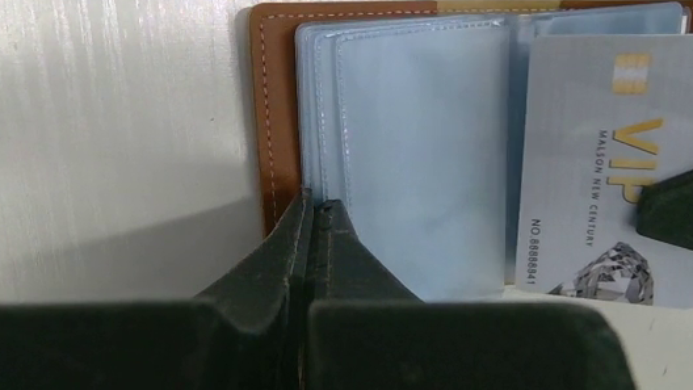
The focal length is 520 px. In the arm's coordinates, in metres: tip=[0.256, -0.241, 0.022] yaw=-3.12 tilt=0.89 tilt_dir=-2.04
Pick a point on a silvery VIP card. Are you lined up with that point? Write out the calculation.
Silvery VIP card: at (626, 113)
Going straight down, the gripper lands at: (309, 204)
Offset right in the picture ≈ 0.072 m
Offset up in the picture ≈ 0.028 m
Picture right, in the arm's axes = (cos(yaw), sin(yaw)) = (cos(-3.12), sin(-3.12)) = (-1.000, -0.022)
Picture up, in the arm's axes = (-sin(yaw), cos(yaw)) = (0.022, -1.000)
Move = offset right × picture right + offset up × picture up = 0.072 × (-1.000, -0.022) + 0.028 × (0.022, -1.000) = (-0.071, -0.030) m
Target = tip + move = (0.256, -0.241) + (-0.071, -0.030) = (0.185, -0.271) m
Distance to move = √((-0.071)² + (-0.030)²) = 0.077 m
Lined up (within 0.02 m)? 0.077 ≥ 0.02, so no
